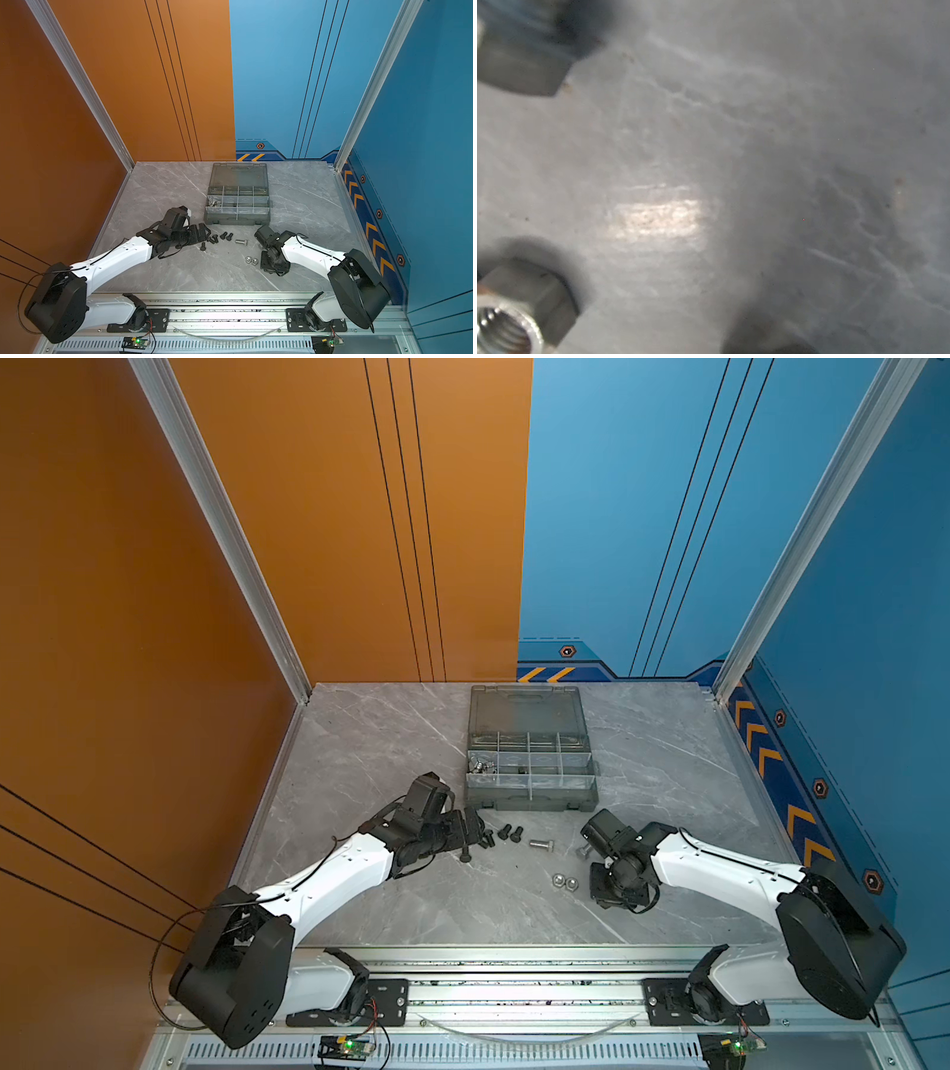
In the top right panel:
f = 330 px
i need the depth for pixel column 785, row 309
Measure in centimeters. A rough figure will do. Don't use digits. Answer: eight centimetres
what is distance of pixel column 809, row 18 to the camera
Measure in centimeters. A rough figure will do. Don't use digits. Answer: six centimetres
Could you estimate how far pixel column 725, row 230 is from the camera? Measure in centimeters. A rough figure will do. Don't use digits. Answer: eight centimetres
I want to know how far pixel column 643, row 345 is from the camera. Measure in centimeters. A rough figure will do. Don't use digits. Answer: ten centimetres
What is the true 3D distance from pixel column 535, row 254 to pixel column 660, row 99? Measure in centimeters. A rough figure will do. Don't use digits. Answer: five centimetres
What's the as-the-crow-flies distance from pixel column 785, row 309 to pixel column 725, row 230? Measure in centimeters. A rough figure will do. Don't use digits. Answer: three centimetres
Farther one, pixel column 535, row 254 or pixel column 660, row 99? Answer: pixel column 535, row 254
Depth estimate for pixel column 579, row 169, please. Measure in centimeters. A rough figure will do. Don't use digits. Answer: eight centimetres
